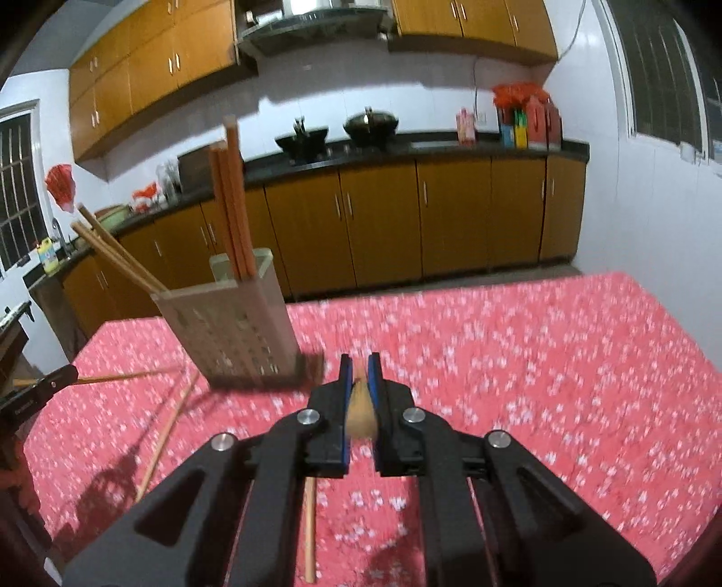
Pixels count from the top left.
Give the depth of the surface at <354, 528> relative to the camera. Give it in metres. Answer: ~0.160 metres.
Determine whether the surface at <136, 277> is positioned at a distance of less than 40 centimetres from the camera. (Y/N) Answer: Y.
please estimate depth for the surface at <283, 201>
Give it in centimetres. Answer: ~130.4 centimetres.
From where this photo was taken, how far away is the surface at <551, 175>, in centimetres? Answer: ~123.1 centimetres.
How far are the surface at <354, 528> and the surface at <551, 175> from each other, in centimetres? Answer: ~178.7 centimetres.
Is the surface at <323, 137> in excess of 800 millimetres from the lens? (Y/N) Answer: Y.
